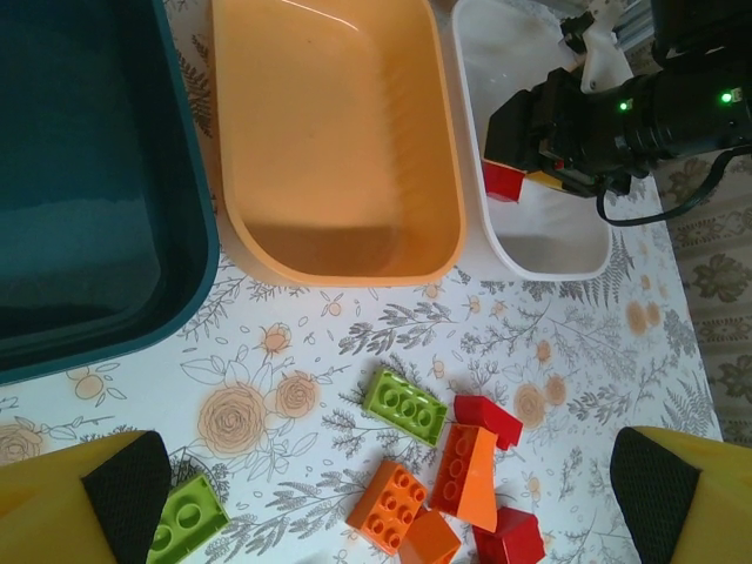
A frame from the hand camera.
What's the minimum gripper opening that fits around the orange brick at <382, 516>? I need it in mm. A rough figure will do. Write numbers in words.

thirty-six millimetres

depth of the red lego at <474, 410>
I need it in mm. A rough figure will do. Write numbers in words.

three hundred forty-four millimetres

